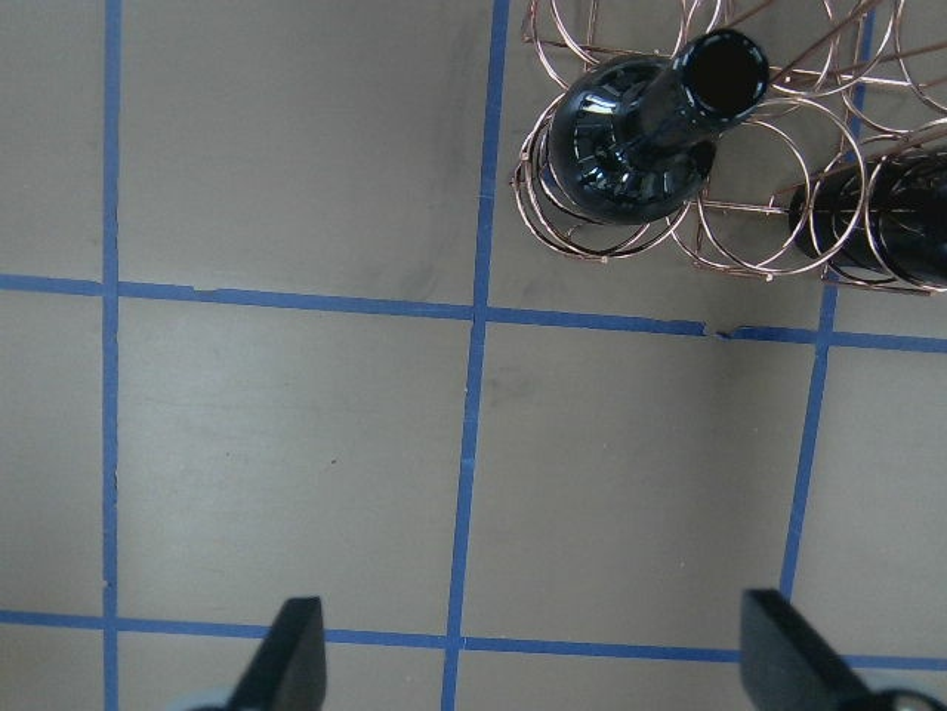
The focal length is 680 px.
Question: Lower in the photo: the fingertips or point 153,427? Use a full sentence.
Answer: In the photo, the fingertips appear lower than point 153,427.

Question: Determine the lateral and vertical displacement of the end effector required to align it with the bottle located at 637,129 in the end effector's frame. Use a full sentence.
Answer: To line the gripper up with the bottle located at 637,129 in its own frame, it should move 4.6cm right and 13.3cm up.

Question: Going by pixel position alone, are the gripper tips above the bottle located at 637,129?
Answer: No.

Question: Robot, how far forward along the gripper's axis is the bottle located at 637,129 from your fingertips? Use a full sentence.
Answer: Along where the gripper points, the separation between its tips and the bottle located at 637,129 is 10.3cm.

